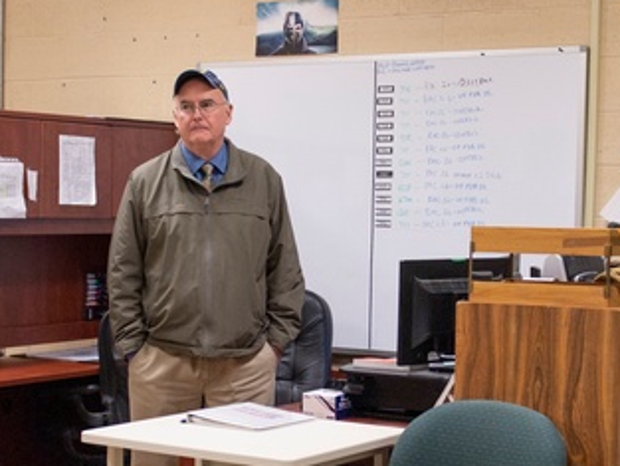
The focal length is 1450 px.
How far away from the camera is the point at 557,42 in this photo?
16.6ft

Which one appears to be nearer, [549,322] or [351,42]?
[549,322]

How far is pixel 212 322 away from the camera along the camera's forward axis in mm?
4453

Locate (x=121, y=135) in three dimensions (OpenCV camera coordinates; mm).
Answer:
(-732, -375, 5819)

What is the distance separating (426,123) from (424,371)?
161 cm

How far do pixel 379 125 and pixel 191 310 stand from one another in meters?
1.35

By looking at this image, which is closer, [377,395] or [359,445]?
[359,445]

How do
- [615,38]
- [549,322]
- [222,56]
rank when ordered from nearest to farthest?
[549,322], [615,38], [222,56]

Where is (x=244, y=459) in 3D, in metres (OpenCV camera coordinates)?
(-0.15, 0.51, 3.24)

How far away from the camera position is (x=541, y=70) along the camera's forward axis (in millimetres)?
5083

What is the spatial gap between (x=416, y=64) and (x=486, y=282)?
201 centimetres

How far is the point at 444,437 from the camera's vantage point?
323cm

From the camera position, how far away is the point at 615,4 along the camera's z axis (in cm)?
494

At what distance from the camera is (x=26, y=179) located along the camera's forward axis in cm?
540

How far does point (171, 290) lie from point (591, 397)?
1623 mm

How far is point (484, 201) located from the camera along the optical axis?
5.21 meters

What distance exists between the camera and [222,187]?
14.9 feet

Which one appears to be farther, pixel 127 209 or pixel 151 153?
pixel 151 153

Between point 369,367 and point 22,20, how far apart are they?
10.3 ft

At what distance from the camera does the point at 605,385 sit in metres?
3.24

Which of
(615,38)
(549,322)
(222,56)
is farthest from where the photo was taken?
(222,56)

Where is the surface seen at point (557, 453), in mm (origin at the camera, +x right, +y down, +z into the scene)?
(541, 480, 3107)

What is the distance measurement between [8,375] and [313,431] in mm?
1870
